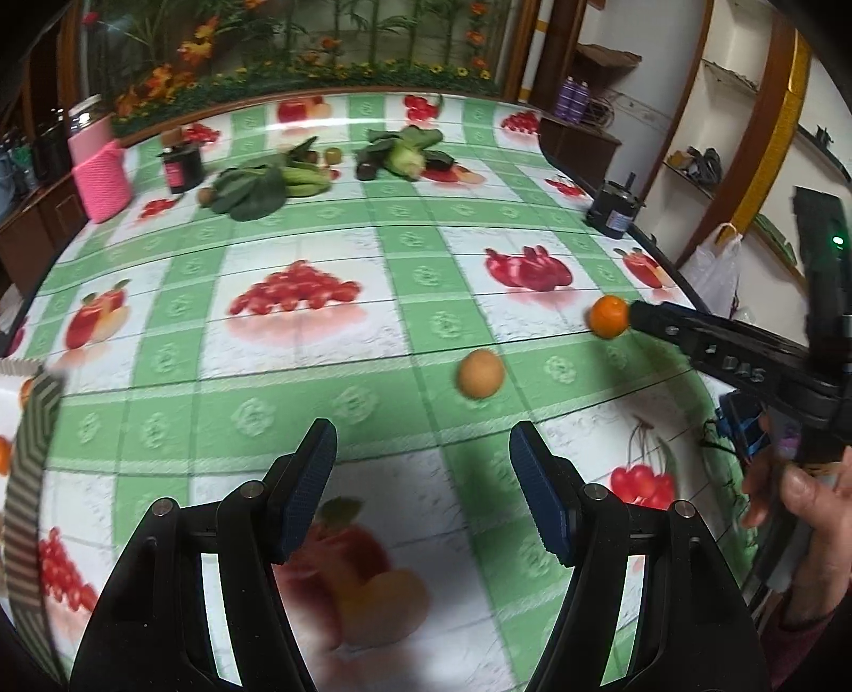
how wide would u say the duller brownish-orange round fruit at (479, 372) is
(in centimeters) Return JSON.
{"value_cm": 3.0}

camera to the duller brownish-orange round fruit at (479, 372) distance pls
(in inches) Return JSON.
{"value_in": 6.9}

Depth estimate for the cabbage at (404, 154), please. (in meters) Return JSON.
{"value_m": 0.337}

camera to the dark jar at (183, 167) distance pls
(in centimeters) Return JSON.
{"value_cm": 28.7}

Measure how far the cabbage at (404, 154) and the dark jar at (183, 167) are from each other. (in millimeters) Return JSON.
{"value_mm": 286}

